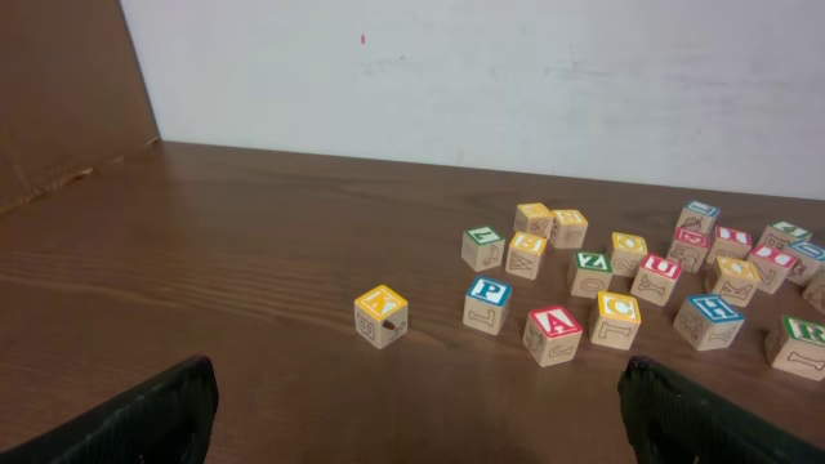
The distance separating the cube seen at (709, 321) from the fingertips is 12.1 inches.
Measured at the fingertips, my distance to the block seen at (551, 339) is 8.7 inches.
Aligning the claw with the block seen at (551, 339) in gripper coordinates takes 3.7 inches to the right and 4.8 inches down.
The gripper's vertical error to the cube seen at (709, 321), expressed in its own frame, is 4.9 inches down.
